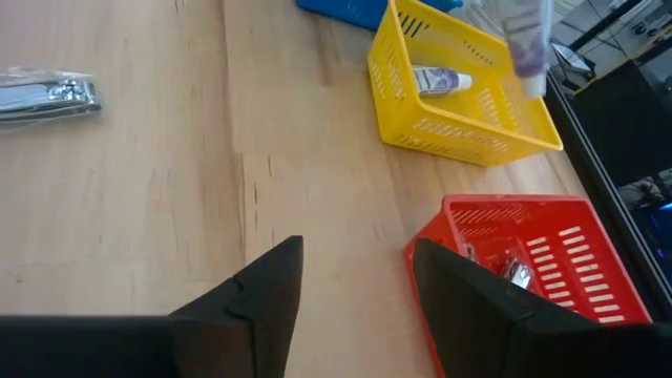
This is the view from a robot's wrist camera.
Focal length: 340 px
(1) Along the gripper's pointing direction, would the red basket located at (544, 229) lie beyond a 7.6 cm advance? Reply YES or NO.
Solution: YES
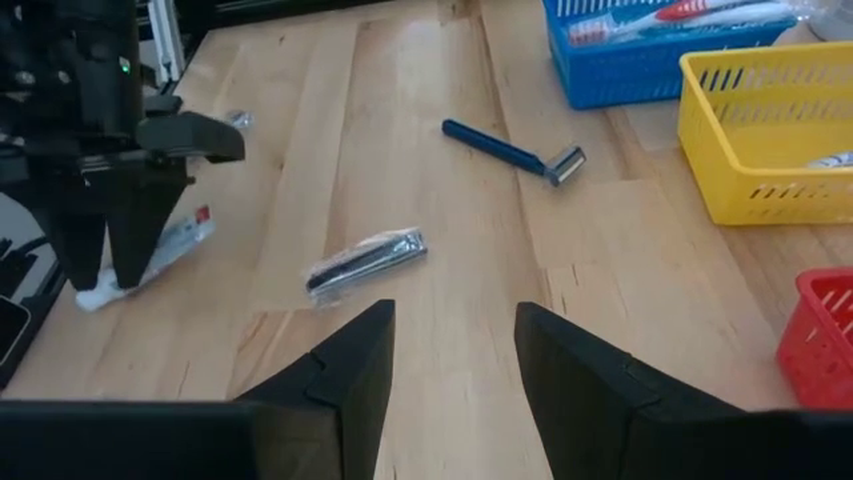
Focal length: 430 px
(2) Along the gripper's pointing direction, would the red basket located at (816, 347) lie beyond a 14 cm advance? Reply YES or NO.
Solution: NO
